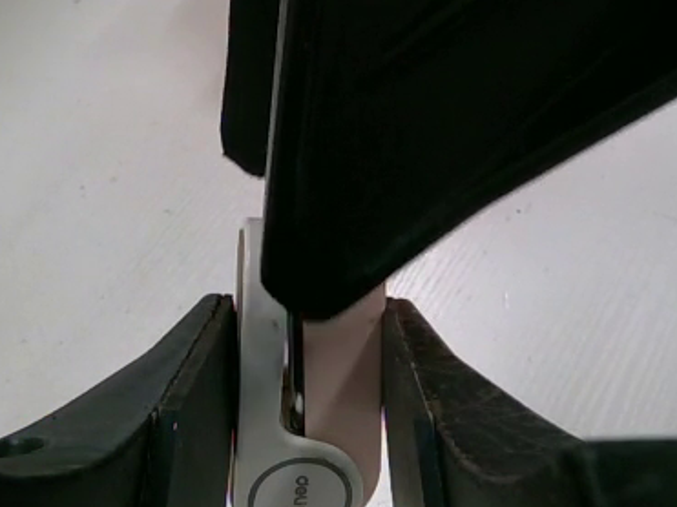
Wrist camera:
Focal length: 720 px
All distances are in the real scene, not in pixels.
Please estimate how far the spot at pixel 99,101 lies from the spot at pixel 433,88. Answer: Around 396 millimeters.
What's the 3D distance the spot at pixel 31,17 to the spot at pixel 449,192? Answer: Around 486 millimeters.
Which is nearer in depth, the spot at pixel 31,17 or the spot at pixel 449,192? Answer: The spot at pixel 449,192.
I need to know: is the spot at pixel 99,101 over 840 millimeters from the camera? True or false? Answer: False.
